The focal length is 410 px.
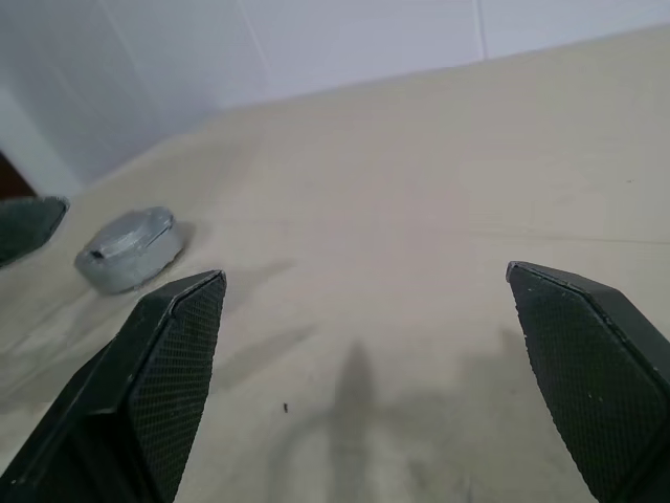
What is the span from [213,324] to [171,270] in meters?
0.272

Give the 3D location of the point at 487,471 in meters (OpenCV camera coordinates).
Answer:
(0.054, 0.076, 0.141)

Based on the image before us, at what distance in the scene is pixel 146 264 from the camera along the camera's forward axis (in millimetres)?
334

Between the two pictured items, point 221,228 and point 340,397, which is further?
point 221,228

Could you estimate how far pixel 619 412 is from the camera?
0.211ft

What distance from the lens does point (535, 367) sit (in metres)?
0.090

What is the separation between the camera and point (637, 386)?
0.060m

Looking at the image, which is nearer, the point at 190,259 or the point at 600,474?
the point at 600,474

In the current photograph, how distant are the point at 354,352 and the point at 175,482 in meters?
0.146

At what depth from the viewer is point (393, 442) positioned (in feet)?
0.535

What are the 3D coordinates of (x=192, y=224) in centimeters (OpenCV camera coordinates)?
(-13.6, -2.6, 40.7)

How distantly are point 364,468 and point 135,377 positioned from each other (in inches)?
4.90

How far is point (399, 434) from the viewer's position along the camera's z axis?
165 mm

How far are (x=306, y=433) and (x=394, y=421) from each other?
0.127 ft

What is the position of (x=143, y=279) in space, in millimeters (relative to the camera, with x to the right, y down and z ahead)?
(-152, 23, 337)

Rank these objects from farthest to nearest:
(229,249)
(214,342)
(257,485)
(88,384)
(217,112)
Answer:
(217,112)
(229,249)
(257,485)
(214,342)
(88,384)

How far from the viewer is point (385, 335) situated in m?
0.213

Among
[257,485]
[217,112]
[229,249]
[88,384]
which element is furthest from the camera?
[217,112]

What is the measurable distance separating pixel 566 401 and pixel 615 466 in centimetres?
1.4

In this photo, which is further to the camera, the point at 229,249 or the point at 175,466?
the point at 229,249

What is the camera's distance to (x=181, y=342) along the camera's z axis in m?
0.075

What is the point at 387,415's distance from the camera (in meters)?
0.174
